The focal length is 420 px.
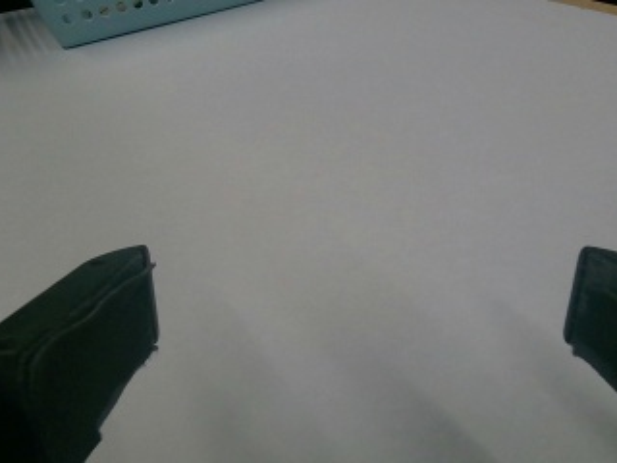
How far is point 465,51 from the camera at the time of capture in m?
0.311

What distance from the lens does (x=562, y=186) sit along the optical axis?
0.190 meters

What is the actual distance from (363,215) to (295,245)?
0.034 metres

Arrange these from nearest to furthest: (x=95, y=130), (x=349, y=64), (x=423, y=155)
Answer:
(x=423, y=155) < (x=95, y=130) < (x=349, y=64)

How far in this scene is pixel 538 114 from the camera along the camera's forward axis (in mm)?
237

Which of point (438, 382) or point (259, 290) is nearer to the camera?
point (438, 382)

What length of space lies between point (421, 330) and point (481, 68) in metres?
0.223

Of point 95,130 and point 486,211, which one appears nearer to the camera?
point 486,211

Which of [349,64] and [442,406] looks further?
[349,64]

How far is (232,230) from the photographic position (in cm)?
18.5

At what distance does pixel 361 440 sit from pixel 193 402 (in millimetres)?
52

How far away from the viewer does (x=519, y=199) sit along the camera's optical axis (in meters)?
0.186

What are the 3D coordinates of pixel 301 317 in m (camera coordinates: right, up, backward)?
(-0.002, -0.030, -0.149)

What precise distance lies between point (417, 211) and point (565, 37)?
0.245 m

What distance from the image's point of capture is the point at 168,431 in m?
0.123

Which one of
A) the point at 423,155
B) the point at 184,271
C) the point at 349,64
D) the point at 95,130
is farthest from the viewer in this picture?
the point at 349,64

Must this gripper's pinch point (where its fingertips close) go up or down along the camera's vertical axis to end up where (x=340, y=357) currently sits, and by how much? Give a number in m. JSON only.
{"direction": "down", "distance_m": 0.035}

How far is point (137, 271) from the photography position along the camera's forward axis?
0.256 feet

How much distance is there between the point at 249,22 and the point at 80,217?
26.9 centimetres

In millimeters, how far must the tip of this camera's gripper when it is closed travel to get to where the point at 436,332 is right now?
50

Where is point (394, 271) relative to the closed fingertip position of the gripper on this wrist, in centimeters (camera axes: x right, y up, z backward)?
(2.0, -0.9, -4.9)

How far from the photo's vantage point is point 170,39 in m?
0.365

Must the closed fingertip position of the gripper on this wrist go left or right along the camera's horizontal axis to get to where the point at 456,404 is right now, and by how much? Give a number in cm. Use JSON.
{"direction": "right", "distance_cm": 3.1}

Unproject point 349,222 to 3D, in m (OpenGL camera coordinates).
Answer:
(0.018, 0.004, -0.183)

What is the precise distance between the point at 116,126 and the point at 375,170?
0.161m

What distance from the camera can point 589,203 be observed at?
0.591 ft

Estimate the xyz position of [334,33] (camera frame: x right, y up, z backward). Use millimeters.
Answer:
(22, 167, -352)
